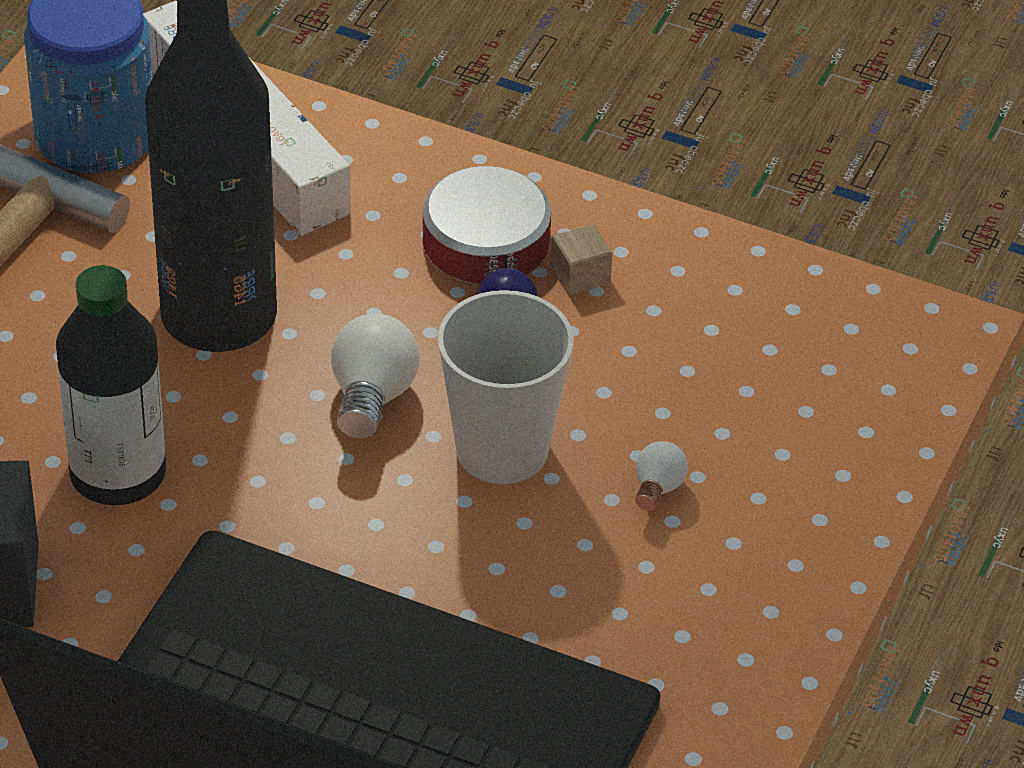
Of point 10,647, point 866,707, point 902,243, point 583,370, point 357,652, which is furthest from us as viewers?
point 902,243

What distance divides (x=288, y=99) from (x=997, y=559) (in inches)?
35.57

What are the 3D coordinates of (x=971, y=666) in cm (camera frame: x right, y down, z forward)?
(38.8, 23.9, 290.6)

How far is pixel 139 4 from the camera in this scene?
228.0 centimetres

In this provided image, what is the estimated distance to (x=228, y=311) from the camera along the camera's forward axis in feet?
7.20

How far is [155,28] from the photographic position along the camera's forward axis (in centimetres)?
236.7

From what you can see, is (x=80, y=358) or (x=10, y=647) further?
(x=80, y=358)

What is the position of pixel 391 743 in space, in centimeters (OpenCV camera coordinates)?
(-7.0, 20.8, 199.0)

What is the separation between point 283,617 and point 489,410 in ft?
0.58

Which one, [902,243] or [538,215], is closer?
[538,215]

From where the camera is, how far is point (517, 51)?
3432 millimetres

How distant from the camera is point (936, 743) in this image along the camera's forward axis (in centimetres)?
284.9

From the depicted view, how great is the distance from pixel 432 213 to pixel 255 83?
0.685 feet

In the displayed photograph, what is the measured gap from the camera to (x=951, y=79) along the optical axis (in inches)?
134.60

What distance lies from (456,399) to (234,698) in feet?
0.77

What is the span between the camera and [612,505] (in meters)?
2.14

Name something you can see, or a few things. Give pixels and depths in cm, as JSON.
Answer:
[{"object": "bulb", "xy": [659, 472], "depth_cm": 212.2}, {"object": "cube", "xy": [581, 259], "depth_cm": 224.3}]

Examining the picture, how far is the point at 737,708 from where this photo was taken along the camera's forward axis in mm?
2030
